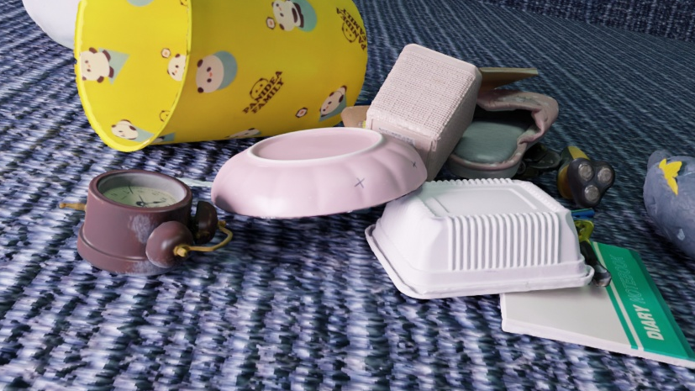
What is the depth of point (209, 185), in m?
0.725
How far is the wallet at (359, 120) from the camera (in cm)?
84.6
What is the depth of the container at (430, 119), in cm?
79.4
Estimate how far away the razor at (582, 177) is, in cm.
94.4
